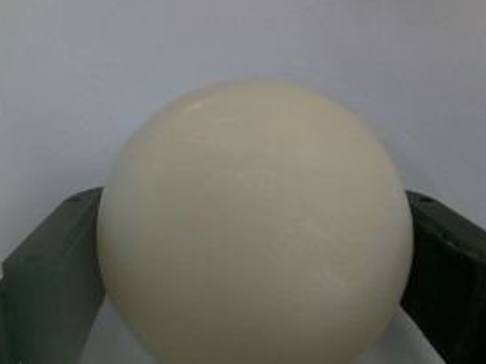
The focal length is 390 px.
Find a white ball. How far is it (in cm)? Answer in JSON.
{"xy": [256, 227], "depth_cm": 6.8}
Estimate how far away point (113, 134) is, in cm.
11.8
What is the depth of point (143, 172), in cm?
7.3
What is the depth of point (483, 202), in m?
0.110
